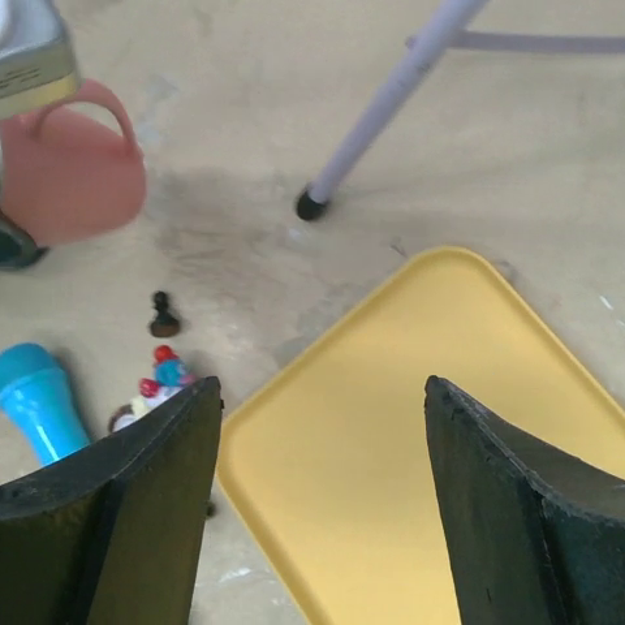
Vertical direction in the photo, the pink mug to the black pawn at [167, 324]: down.
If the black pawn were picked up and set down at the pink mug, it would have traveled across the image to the left.
